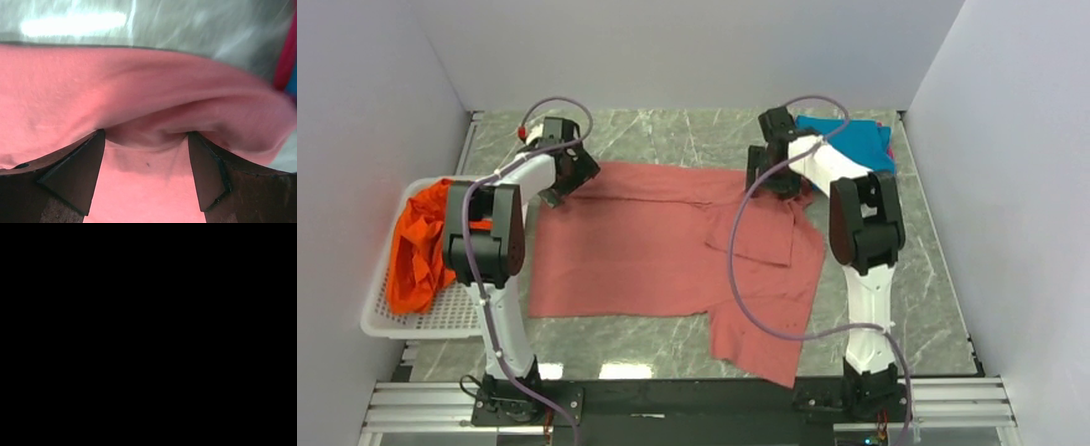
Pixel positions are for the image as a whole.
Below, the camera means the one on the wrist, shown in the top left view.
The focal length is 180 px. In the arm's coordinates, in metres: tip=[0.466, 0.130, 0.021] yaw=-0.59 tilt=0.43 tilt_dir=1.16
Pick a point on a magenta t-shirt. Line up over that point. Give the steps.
Magenta t-shirt: at (284, 65)
Spot straight below the gripper: (145, 133)
Error right in the image ≈ 0.093 m
Error up in the image ≈ 0.056 m
Image right, in the arm's axes = (cos(yaw), sin(yaw)) = (cos(-0.59), sin(-0.59)) = (0.831, -0.556)
Image up, in the arm's axes = (-sin(yaw), cos(yaw)) = (0.556, 0.831)
Move = error right · image right + error up · image up = 0.093 · (0.831, -0.556) + 0.056 · (0.556, 0.831) = (0.108, -0.005) m
New position = tip + move = (0.466, 0.130) + (0.108, -0.005) = (0.574, 0.125) m
Length of the move = √(0.108² + (-0.005)²) = 0.108 m
Lined up before moving (within 0.02 m)? 0.108 ≥ 0.02, so no
